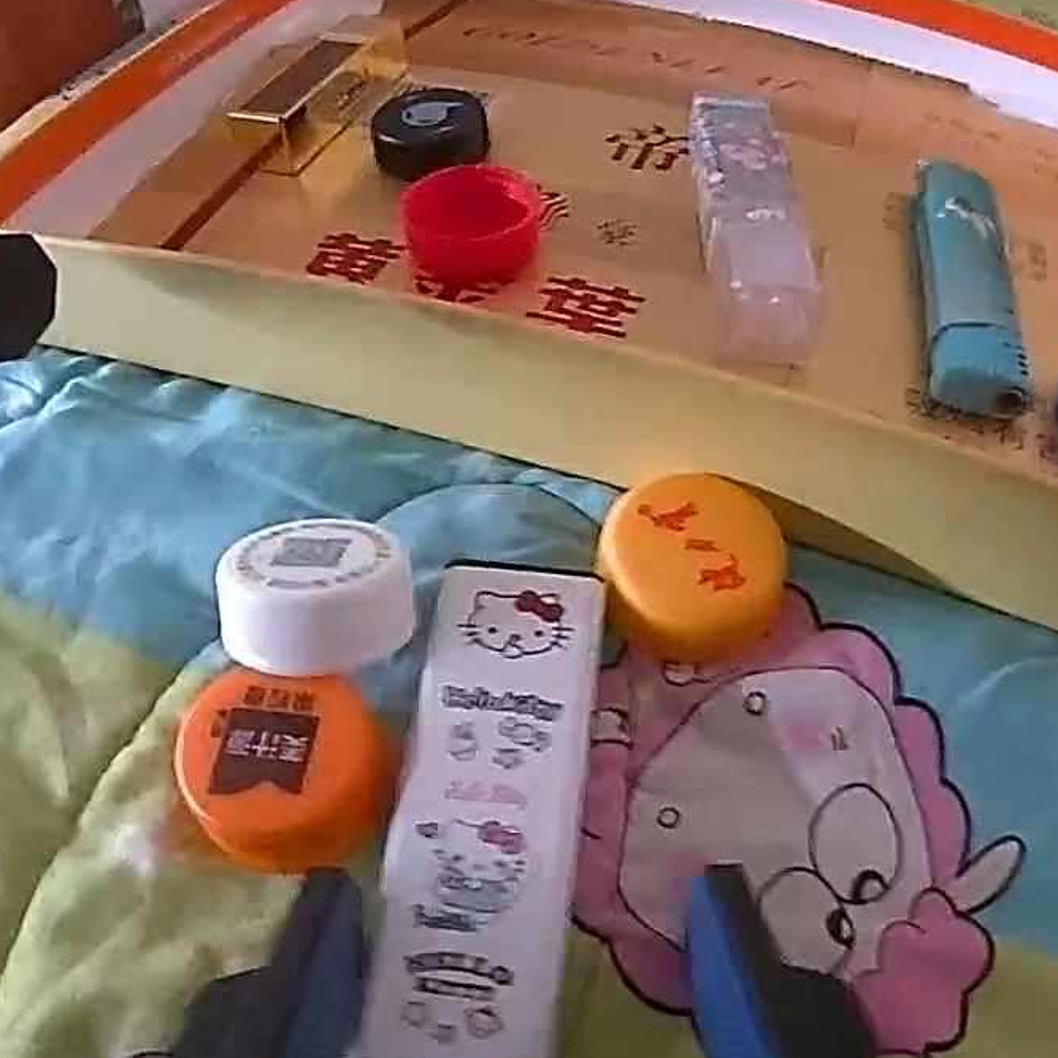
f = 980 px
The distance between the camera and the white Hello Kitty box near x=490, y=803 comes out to 13.0cm.
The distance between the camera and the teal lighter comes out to 18.5cm.
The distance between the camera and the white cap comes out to 13.8cm.
